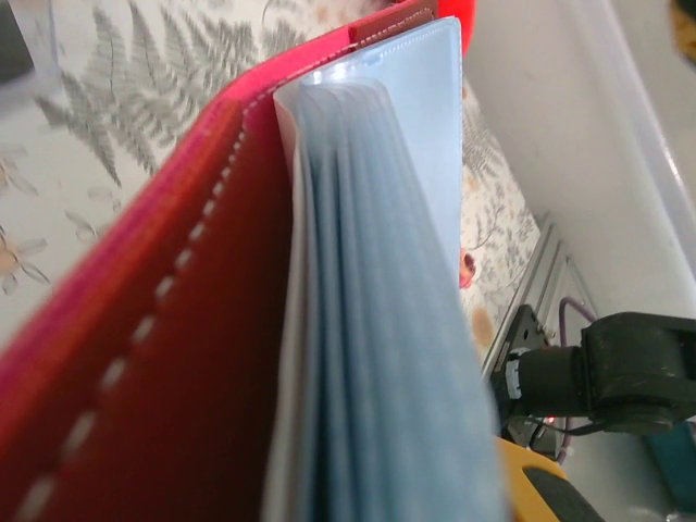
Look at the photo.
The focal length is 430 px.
Of pixel (668,156) and pixel (92,121), the lower depth value goes to pixel (92,121).
From the look of it, pixel (670,287) is 63.7 centimeters from the camera.
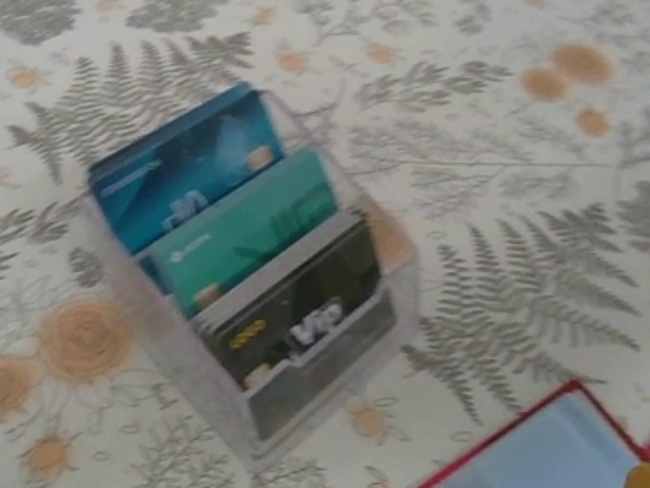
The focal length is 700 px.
Of pixel (569,53) and pixel (592,241), the lower depth value goes to pixel (592,241).
From the look of it, pixel (511,266) is 36.4 centimeters from the camera.
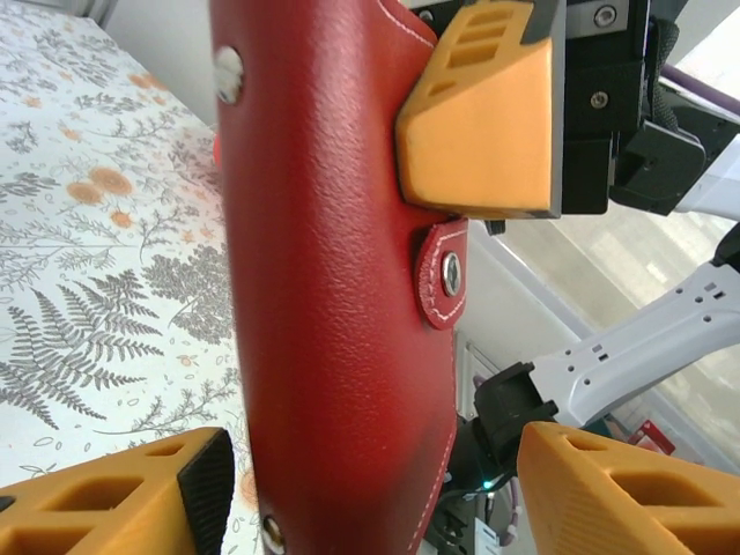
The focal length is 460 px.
Of pixel (451,474) and pixel (86,64), the lower depth value goes to pixel (451,474).
From the look of it, pixel (227,335) is 42.3 centimeters from the camera.
